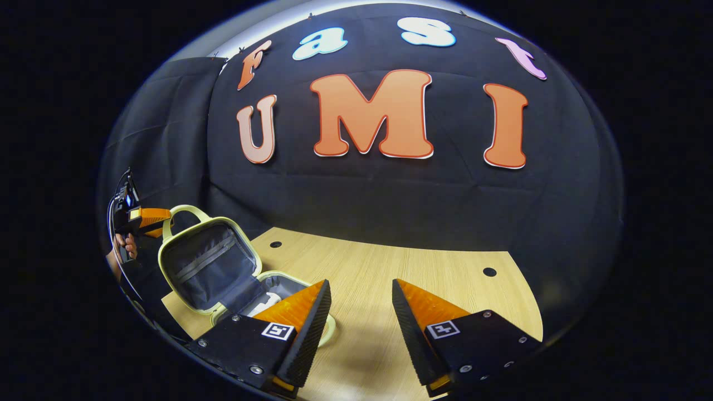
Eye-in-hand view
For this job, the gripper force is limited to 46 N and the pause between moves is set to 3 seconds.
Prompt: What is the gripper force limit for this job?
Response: 46 N

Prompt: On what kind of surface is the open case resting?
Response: It is resting on a light wood-grain tabletop.

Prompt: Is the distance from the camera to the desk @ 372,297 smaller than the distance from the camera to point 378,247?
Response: Yes

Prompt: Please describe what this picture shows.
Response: A wide-angle view shows two black and orange gripper jaws over a light wooden table with an open, pale yellow-green case, in front of a black cloth backdrop bearing colourful letters.

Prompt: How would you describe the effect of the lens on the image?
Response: Strong fisheye distortion with dark corners

